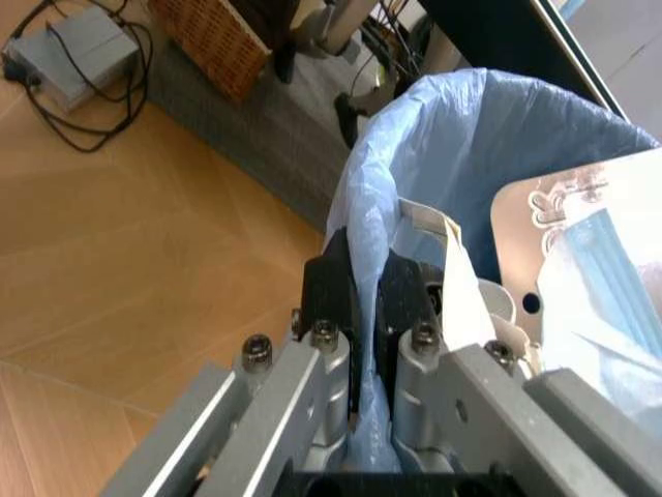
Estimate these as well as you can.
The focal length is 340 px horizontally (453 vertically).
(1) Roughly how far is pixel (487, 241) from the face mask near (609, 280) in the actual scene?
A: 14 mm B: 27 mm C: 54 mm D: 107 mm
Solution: C: 54 mm
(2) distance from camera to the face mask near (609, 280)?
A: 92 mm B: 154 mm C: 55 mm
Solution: B: 154 mm
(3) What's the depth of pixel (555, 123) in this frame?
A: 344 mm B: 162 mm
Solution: B: 162 mm
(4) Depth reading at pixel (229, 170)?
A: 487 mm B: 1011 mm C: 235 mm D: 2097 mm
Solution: B: 1011 mm
